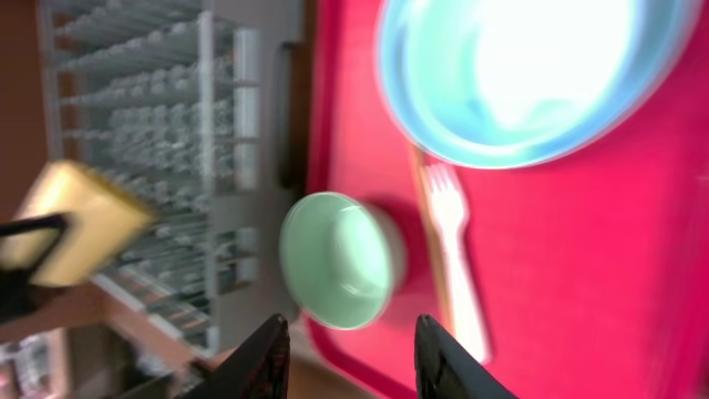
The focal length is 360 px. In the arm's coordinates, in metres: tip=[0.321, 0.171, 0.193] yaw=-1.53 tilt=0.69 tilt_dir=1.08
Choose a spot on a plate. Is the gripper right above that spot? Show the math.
Plate: pixel (515, 77)
Where the gripper would land: (516, 226)
Offset right in the picture ≈ -0.003 m
Offset up in the picture ≈ 0.104 m
Picture right, in the arm's axes = (cos(yaw), sin(yaw)) = (cos(-1.53), sin(-1.53)) = (0.041, -0.999)
Picture up, in the arm's axes = (-sin(yaw), cos(yaw)) = (0.999, 0.041)
Move = offset right * picture right + offset up * picture up = -0.003 * (0.041, -0.999) + 0.104 * (0.999, 0.041) = (0.104, 0.007) m
New position = tip + move = (0.321, 0.171) + (0.104, 0.007) = (0.425, 0.178) m
Distance to move = sqrt(0.104^2 + 0.007^2) = 0.104 m
Lined up (within 0.02 m)? 0.104 >= 0.02, so no
